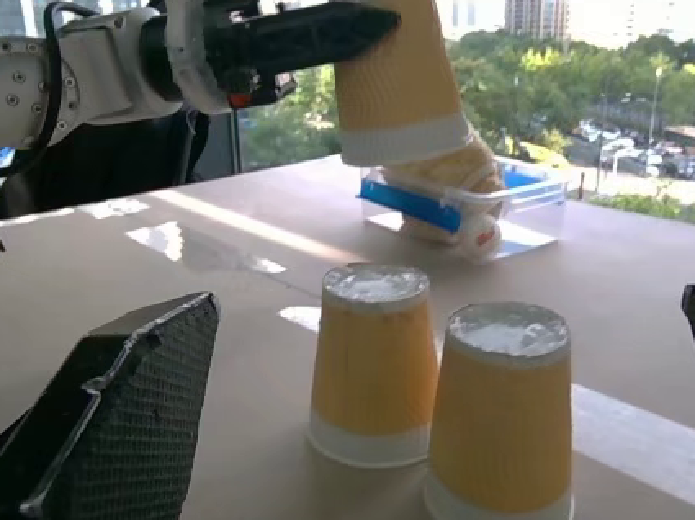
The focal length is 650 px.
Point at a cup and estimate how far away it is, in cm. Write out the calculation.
Pixel: (496, 493)
Edges: (434, 430), (569, 430)
Span in the image = 569 - 434 = 135 px
Physical span ~ 5.7 cm
Depth = focal length * physical span / span in the image = 650 * 5.7 / 135 = 27.4 cm
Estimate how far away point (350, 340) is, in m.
0.31
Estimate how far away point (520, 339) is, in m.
0.26
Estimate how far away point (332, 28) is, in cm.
32.8
